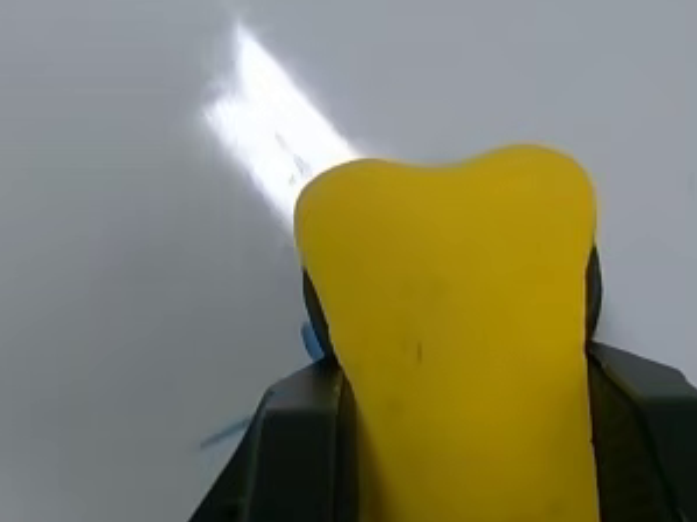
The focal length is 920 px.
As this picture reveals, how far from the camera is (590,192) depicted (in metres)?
0.10

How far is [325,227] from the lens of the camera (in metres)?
0.10

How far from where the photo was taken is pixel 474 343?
0.311ft

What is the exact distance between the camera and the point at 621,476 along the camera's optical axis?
0.08 metres

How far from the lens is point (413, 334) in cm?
9.5

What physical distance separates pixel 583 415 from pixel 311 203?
3.7cm

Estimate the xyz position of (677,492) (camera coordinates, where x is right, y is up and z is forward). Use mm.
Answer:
(25, -18, 68)

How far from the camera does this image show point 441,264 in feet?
0.33

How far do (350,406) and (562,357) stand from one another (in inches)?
0.88

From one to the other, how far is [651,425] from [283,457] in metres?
0.03

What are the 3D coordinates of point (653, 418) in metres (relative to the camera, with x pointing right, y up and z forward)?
(0.026, -0.013, 0.076)

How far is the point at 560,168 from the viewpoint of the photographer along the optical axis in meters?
0.10

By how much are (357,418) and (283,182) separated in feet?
0.17

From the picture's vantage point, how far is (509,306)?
3.81 inches

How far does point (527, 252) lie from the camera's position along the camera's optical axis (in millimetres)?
100

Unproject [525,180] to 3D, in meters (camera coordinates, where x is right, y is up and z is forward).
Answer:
(0.020, 0.009, 0.104)
